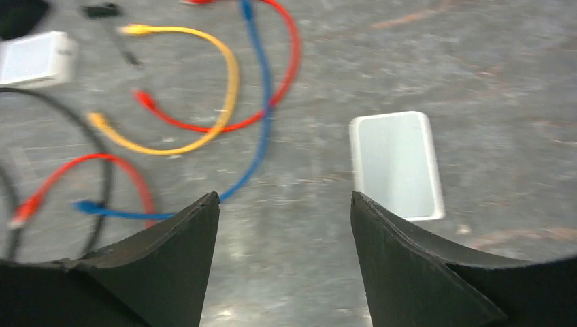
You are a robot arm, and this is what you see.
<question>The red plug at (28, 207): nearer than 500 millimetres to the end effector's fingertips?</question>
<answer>Yes.</answer>
